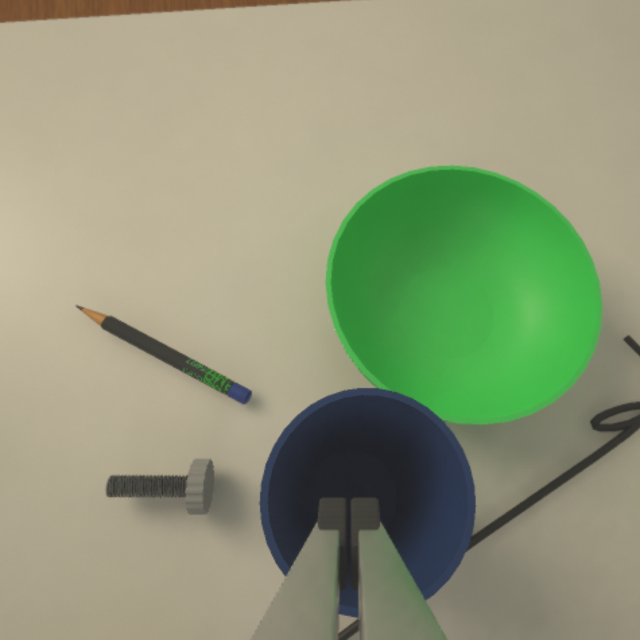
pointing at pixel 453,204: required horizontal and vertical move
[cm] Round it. Move 7 cm right and 7 cm up to align with pixel 453,204.
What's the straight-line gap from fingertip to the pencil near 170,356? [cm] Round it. Approximately 22 cm.
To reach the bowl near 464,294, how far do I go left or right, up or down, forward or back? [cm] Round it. Travel 8 cm right, 2 cm up and 23 cm forward.
